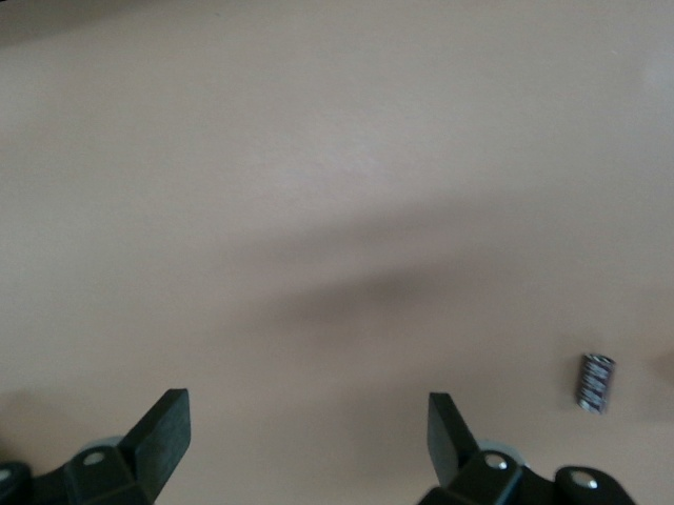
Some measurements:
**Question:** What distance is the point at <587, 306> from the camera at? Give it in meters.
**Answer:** It's roughly 0.470 meters from the lens.

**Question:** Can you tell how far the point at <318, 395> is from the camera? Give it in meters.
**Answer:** Depth: 0.502 meters.

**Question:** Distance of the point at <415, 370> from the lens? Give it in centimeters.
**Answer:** Estimated at 49.1 centimeters.

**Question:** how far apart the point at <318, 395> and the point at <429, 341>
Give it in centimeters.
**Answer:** The distance is about 15.1 centimeters.

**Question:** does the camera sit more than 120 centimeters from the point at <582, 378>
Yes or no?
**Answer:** No

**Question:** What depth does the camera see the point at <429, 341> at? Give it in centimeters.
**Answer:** It's roughly 48.5 centimeters from the lens.

